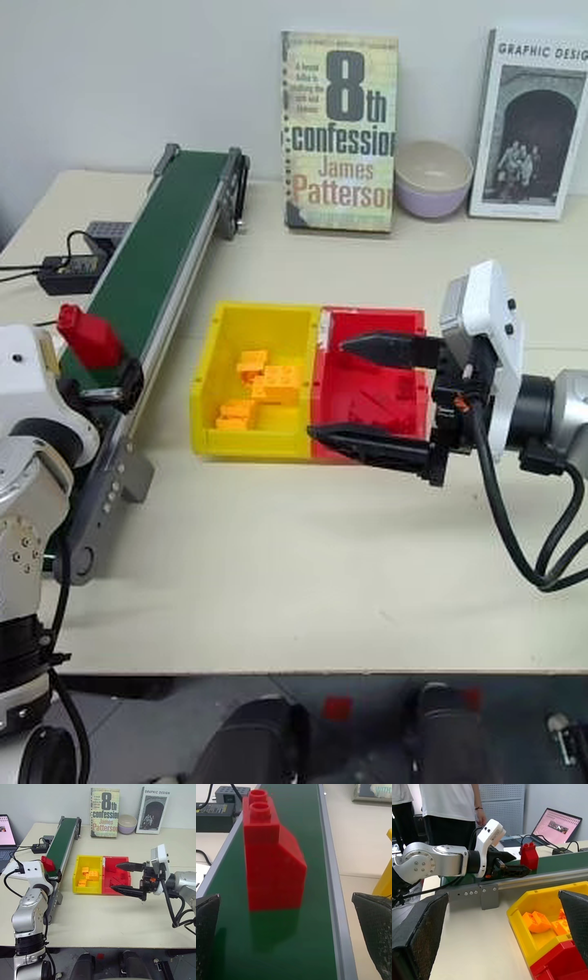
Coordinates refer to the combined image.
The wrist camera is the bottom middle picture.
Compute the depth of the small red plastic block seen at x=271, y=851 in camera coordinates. 9.6 cm
